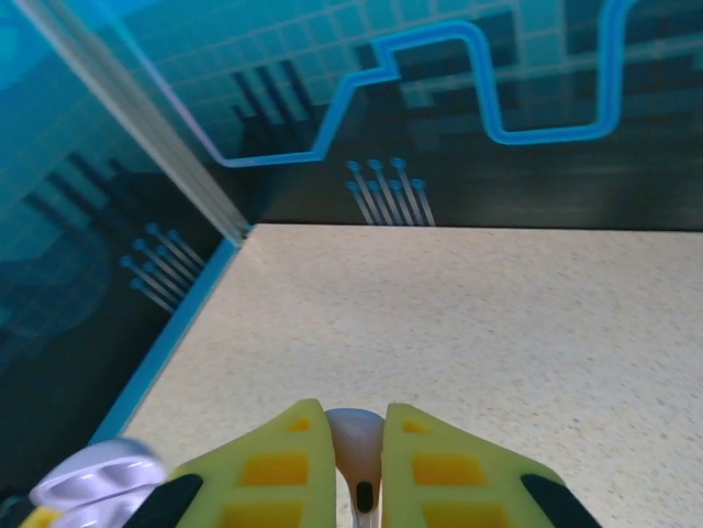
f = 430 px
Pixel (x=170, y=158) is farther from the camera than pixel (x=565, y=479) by 35.6 centimeters.
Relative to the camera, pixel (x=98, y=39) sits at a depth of 62.0 centimeters.
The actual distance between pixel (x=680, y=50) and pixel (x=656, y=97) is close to 4.5 centimeters.
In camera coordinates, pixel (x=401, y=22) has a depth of 43.9 centimeters.
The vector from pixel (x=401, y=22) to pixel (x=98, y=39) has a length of 46.6 centimeters.
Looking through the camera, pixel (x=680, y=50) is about 36.7 centimeters away.
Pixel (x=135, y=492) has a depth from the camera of 16.6 centimeters.
